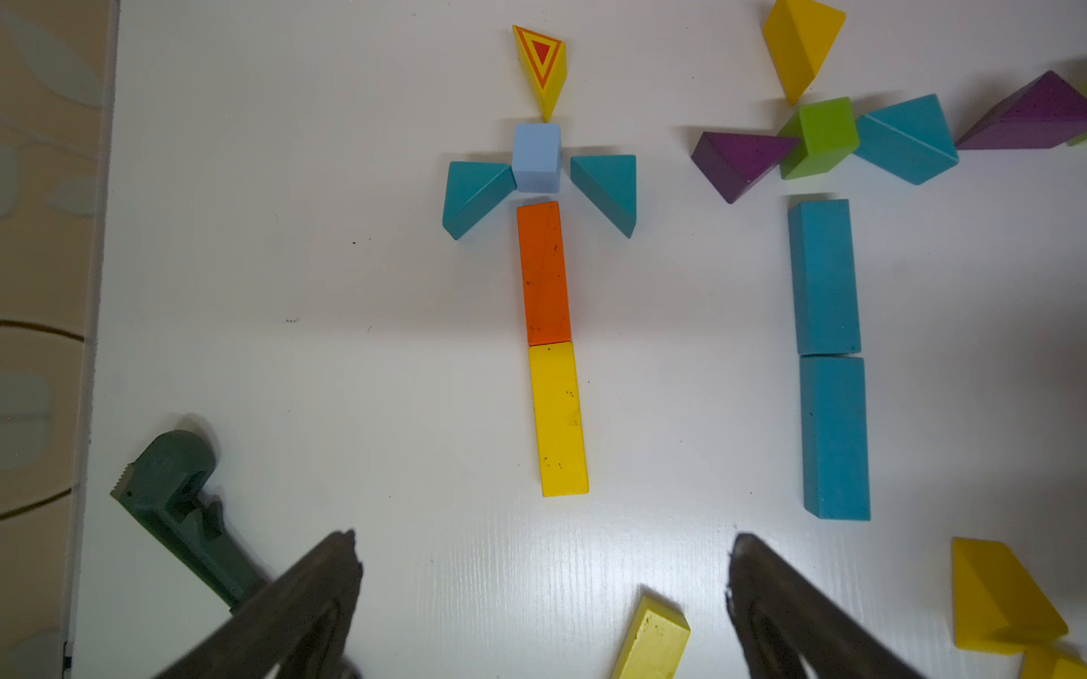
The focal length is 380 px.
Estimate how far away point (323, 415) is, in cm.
27.4
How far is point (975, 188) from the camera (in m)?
0.241
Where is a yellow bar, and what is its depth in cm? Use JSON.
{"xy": [560, 442], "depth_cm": 24.1}
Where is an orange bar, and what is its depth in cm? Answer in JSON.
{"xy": [538, 218], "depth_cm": 25.4}
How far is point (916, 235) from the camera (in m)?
0.243
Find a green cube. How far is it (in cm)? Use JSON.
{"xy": [824, 125], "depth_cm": 22.5}
